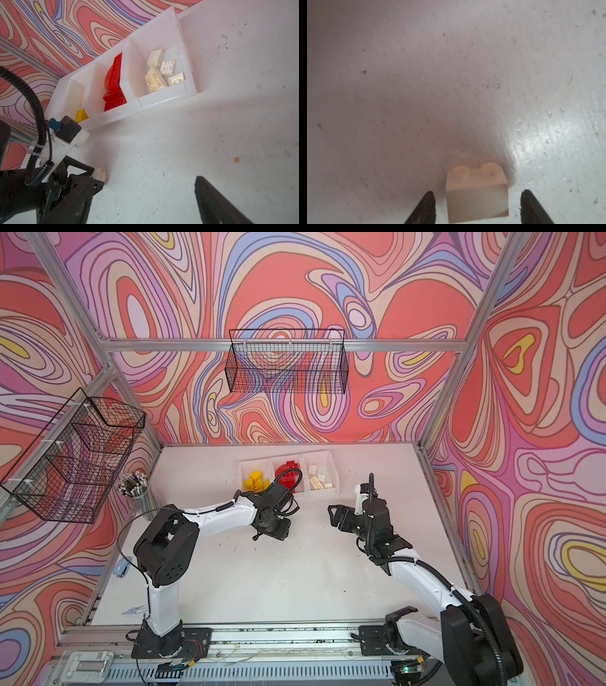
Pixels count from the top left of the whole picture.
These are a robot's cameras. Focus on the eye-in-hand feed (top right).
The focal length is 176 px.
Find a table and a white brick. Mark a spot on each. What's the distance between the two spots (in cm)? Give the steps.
Table: pixel (576, 85), depth ≈ 9.7 cm
White brick: pixel (477, 199), depth ≈ 9.1 cm
Difference in the image plane ≈ 7.8 cm
Depth difference = 9.7 - 9.1 = 0.6 cm
Distance = √(difference in the image plane² + depth difference²) = √(7.8² + 0.6²) = 7.8 cm
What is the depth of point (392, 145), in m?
0.097
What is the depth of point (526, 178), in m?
0.108
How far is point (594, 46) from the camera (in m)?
0.093
